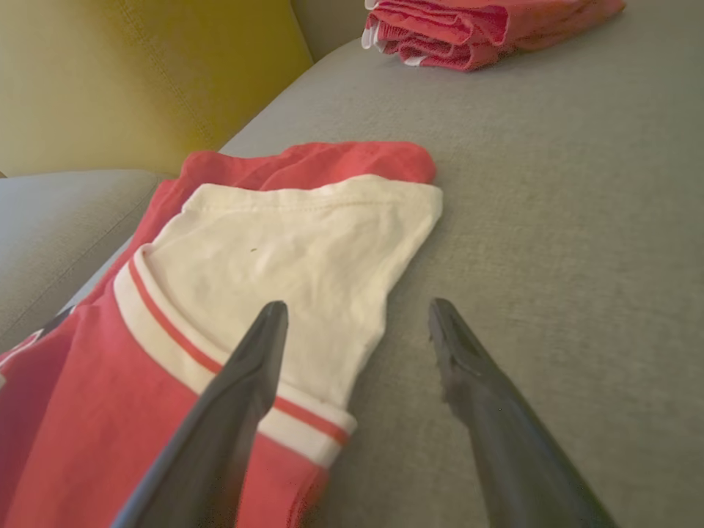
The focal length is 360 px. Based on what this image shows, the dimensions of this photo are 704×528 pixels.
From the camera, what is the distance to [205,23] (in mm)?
433

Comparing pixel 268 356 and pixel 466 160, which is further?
pixel 466 160

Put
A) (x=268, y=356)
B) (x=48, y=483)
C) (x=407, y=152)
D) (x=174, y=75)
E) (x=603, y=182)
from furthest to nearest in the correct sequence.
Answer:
(x=174, y=75)
(x=407, y=152)
(x=603, y=182)
(x=48, y=483)
(x=268, y=356)

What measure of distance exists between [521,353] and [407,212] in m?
0.074

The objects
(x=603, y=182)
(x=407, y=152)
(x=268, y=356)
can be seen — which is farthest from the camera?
(x=407, y=152)

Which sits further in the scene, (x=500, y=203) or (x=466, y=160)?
(x=466, y=160)

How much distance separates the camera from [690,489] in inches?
3.70

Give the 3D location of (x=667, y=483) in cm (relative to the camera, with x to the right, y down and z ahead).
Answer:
(8.7, 6.1, 9.6)

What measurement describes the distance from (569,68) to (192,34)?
0.423 meters

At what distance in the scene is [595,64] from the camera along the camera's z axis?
22.6 centimetres

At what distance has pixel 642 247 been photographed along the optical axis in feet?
0.458

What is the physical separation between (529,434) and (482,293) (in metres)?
0.085

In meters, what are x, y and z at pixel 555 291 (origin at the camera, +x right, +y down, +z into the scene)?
(0.078, 0.010, 0.138)

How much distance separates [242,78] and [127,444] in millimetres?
499

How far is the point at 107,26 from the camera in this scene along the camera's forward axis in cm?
37.3

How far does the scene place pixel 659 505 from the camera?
9.4 cm

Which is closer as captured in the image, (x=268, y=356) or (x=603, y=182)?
(x=268, y=356)

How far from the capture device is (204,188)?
19.1 centimetres

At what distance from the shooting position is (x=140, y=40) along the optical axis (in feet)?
1.291

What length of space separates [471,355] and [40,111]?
75.9 centimetres

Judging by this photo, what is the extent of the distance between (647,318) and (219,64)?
52.3 cm

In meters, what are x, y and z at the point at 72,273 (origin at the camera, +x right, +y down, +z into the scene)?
(-0.341, 0.012, 0.432)

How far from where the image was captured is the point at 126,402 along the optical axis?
0.122 m
